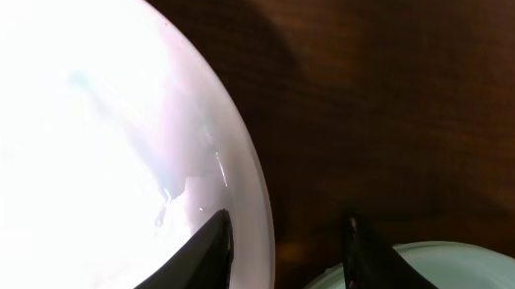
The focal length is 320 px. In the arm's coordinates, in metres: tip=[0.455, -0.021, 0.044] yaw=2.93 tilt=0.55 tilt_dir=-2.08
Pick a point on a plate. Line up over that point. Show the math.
Plate: at (88, 121)
Going straight down, the gripper lands at: (261, 206)
Error right in the image ≈ -0.069 m
Error up in the image ≈ 0.036 m
Image right, in the arm's axes = (cos(yaw), sin(yaw)) = (cos(2.93), sin(2.93)) = (-0.978, 0.210)
Image up, in the arm's axes = (-sin(yaw), cos(yaw)) = (-0.210, -0.978)
Move = error right * image right + error up * image up = -0.069 * (-0.978, 0.210) + 0.036 * (-0.210, -0.978) = (0.060, -0.050) m
Goal = tip + move = (0.455, -0.021) + (0.060, -0.050) = (0.515, -0.071) m
Length of the move = sqrt(0.060^2 + (-0.050)^2) = 0.078 m
Already lined up (within 0.02 m)? 0.078 >= 0.02, so no
